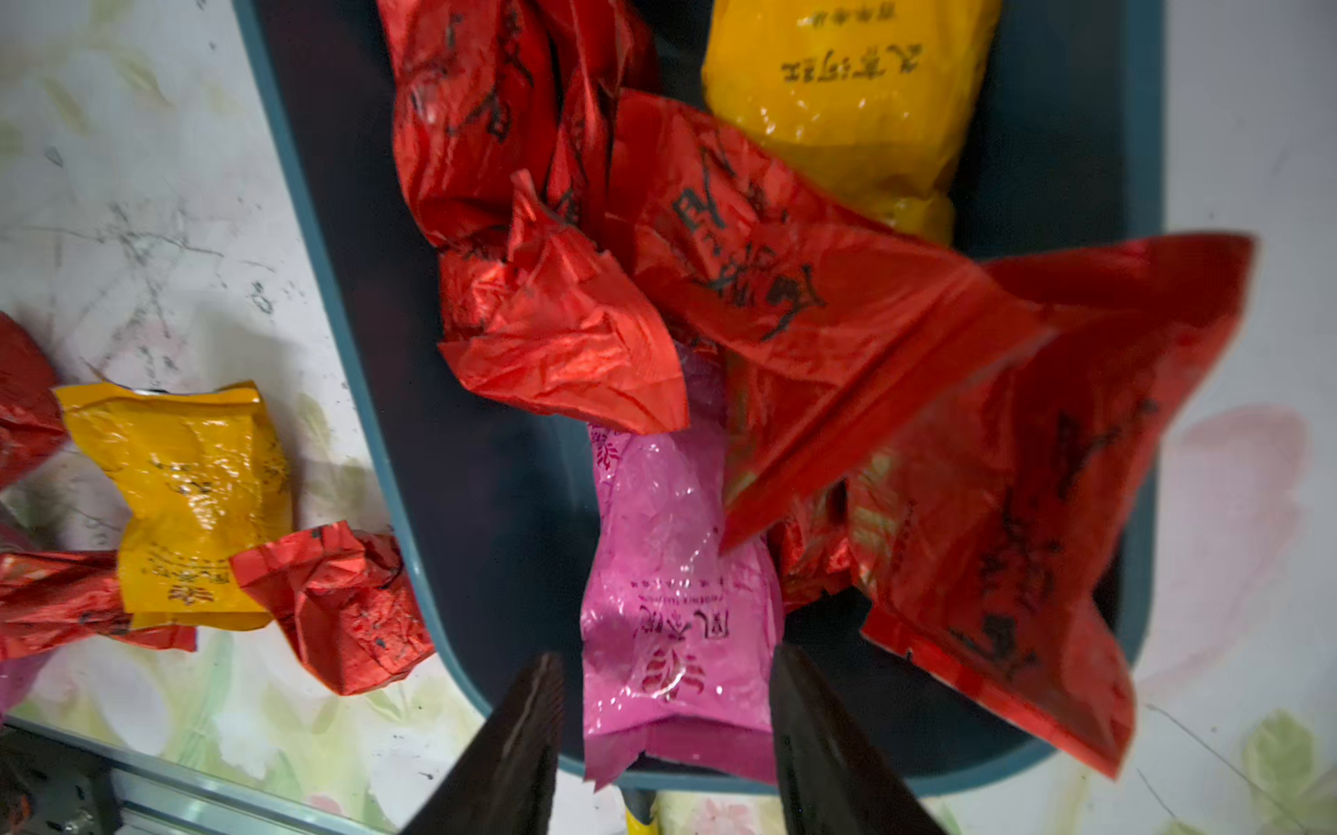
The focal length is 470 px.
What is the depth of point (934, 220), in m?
0.111
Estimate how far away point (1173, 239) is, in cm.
6.6
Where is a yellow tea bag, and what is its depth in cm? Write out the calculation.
Pixel: (192, 459)
Edge pixels: (160, 394), (236, 629)
Apparent size = sqrt((236 - 160)^2 + (629 - 394)^2) = 247 px
Physical size: about 10.2 cm
Depth = focal length * physical size / apparent size = 470 * 10.2 / 247 = 19.4 cm
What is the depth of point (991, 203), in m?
0.110
